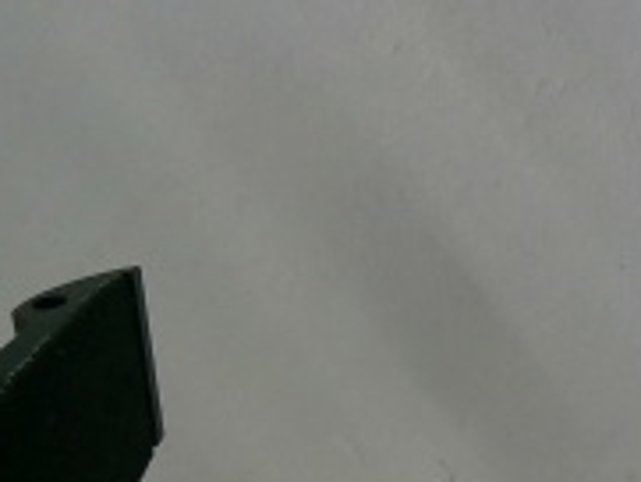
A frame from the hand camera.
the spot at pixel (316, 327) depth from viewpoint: 21.2 cm
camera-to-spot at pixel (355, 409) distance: 21.3 cm
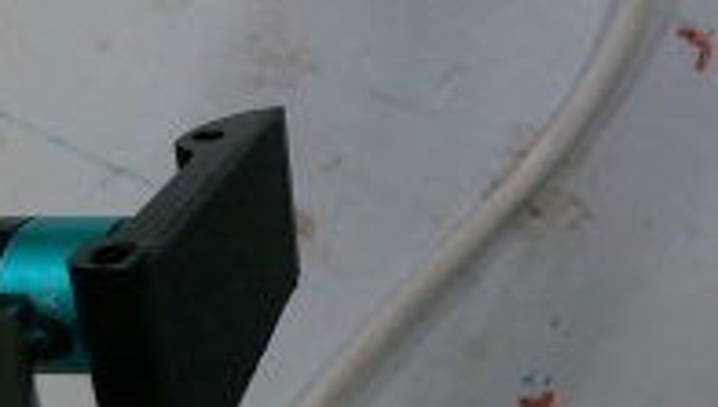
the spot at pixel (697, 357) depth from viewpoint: 18.7 cm
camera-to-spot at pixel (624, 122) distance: 18.5 cm
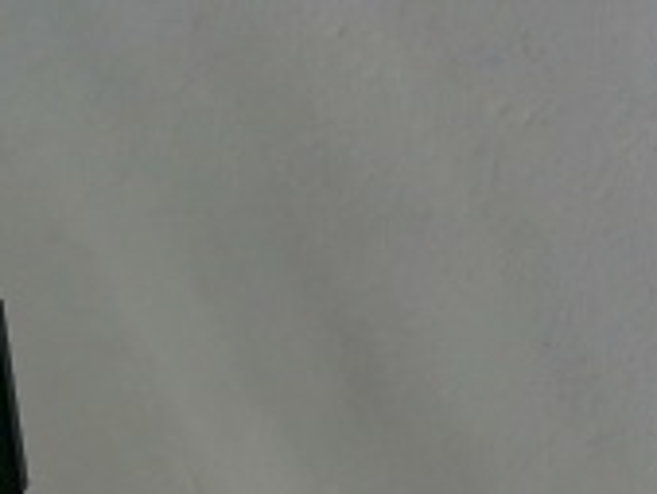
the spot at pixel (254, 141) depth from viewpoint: 19.1 cm
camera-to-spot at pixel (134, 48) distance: 18.7 cm
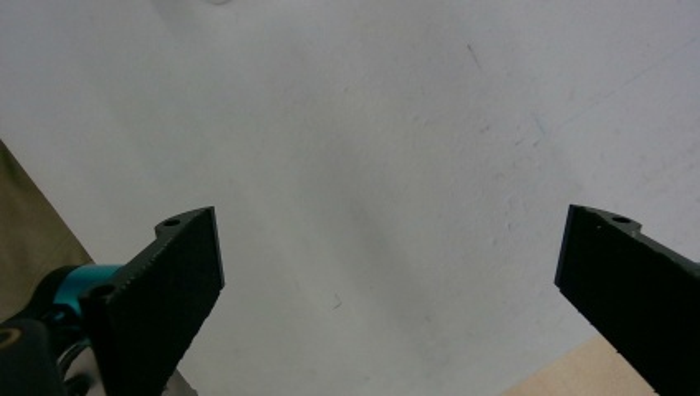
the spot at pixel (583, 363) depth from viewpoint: 21.5 cm
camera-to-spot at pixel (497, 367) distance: 21.3 cm
